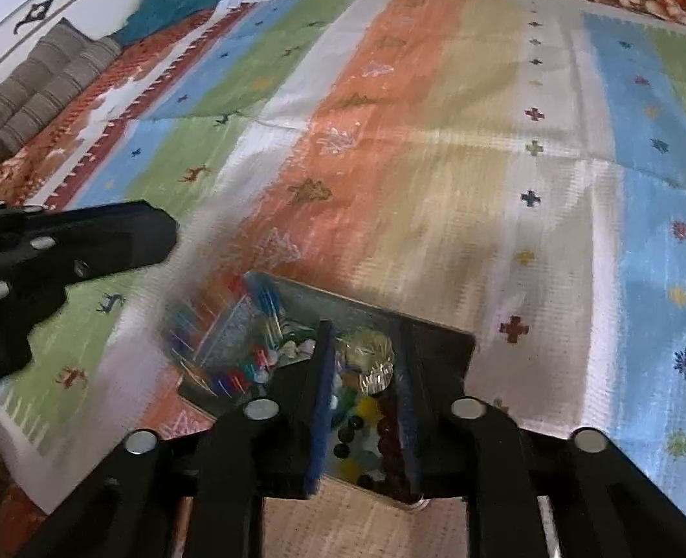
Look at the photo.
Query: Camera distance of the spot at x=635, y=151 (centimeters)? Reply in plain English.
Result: The camera sees the spot at x=635, y=151 at a depth of 29.0 cm.
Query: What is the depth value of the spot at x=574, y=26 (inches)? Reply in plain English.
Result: The z-distance from the camera to the spot at x=574, y=26 is 16.5 in.
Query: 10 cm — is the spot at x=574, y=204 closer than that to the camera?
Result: no
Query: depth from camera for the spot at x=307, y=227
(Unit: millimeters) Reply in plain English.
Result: The depth of the spot at x=307, y=227 is 327 mm.
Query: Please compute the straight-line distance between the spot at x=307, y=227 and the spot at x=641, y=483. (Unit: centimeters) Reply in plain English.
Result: Straight-line distance, the spot at x=307, y=227 to the spot at x=641, y=483: 30.0 cm.
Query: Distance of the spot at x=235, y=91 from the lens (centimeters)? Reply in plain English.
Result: The range from the camera to the spot at x=235, y=91 is 46.2 cm.
